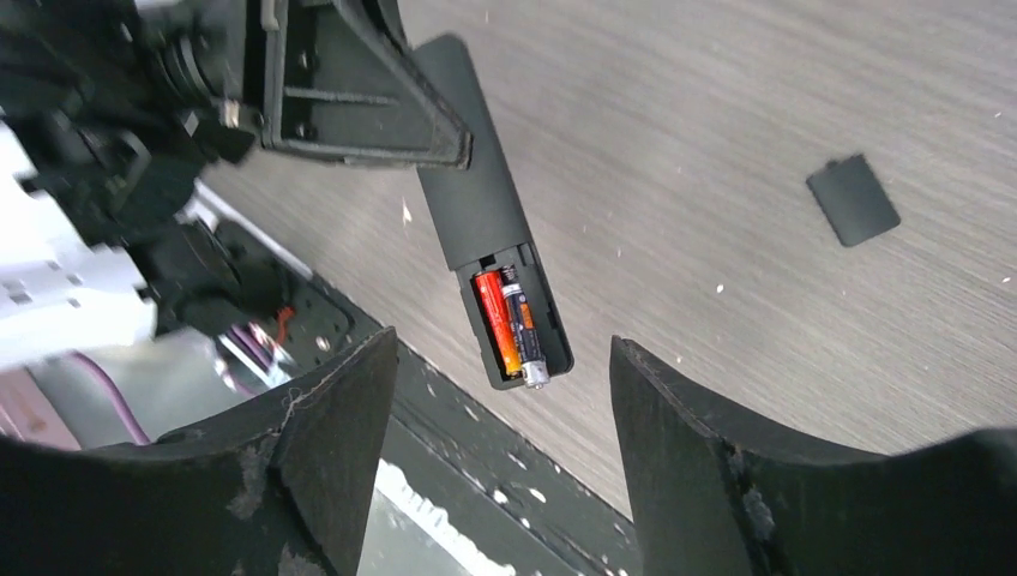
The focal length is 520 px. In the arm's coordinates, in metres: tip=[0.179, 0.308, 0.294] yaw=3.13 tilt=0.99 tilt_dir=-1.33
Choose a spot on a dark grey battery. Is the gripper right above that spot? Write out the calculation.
Dark grey battery: at (524, 325)
Spot straight below the gripper: (561, 340)
Offset right in the picture: about -0.013 m
Offset up in the picture: about 0.006 m
Picture right, in the arm's axes = (cos(yaw), sin(yaw)) = (cos(3.13), sin(3.13)) = (-1.000, 0.012)
Picture up, in the arm's axes = (-sin(yaw), cos(yaw)) = (-0.012, -1.000)
Move = offset right * picture right + offset up * picture up = -0.013 * (-1.000, 0.012) + 0.006 * (-0.012, -1.000) = (0.013, -0.006) m
Goal = tip + move = (0.179, 0.308) + (0.013, -0.006) = (0.192, 0.302) m
Distance to move = sqrt(0.013^2 + (-0.006)^2) = 0.014 m
Lined up (within 0.02 m)? 0.014 < 0.02, so yes
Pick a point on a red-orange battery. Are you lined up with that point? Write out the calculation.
Red-orange battery: at (493, 315)
Spot straight below the gripper: (561, 340)
Offset right in the picture: about -0.027 m
Offset up in the picture: about 0.011 m
Picture right, in the arm's axes = (cos(yaw), sin(yaw)) = (cos(3.13), sin(3.13)) = (-1.000, 0.012)
Picture up, in the arm's axes = (-sin(yaw), cos(yaw)) = (-0.012, -1.000)
Move = offset right * picture right + offset up * picture up = -0.027 * (-1.000, 0.012) + 0.011 * (-0.012, -1.000) = (0.027, -0.011) m
Goal = tip + move = (0.179, 0.308) + (0.027, -0.011) = (0.206, 0.297) m
Distance to move = sqrt(0.027^2 + (-0.011)^2) = 0.029 m
Lined up (within 0.02 m)? 0.029 >= 0.02, so no
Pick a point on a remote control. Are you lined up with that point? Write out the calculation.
Remote control: at (470, 180)
Spot straight below the gripper: (561, 340)
Offset right in the picture: about -0.035 m
Offset up in the picture: about 0.066 m
Picture right, in the arm's axes = (cos(yaw), sin(yaw)) = (cos(3.13), sin(3.13)) = (-1.000, 0.012)
Picture up, in the arm's axes = (-sin(yaw), cos(yaw)) = (-0.012, -1.000)
Move = offset right * picture right + offset up * picture up = -0.035 * (-1.000, 0.012) + 0.066 * (-0.012, -1.000) = (0.034, -0.066) m
Goal = tip + move = (0.179, 0.308) + (0.034, -0.066) = (0.213, 0.242) m
Distance to move = sqrt(0.034^2 + (-0.066)^2) = 0.074 m
Lined up (within 0.02 m)? 0.074 >= 0.02, so no
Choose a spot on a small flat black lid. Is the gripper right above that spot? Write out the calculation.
Small flat black lid: at (853, 199)
Spot straight below the gripper: (561, 340)
Offset right in the picture: about 0.154 m
Offset up in the picture: about 0.092 m
Picture right, in the arm's axes = (cos(yaw), sin(yaw)) = (cos(3.13), sin(3.13)) = (-1.000, 0.012)
Picture up, in the arm's axes = (-sin(yaw), cos(yaw)) = (-0.012, -1.000)
Move = offset right * picture right + offset up * picture up = 0.154 * (-1.000, 0.012) + 0.092 * (-0.012, -1.000) = (-0.155, -0.090) m
Goal = tip + move = (0.179, 0.308) + (-0.155, -0.090) = (0.024, 0.218) m
Distance to move = sqrt((-0.155)^2 + (-0.090)^2) = 0.179 m
Lined up (within 0.02 m)? 0.179 >= 0.02, so no
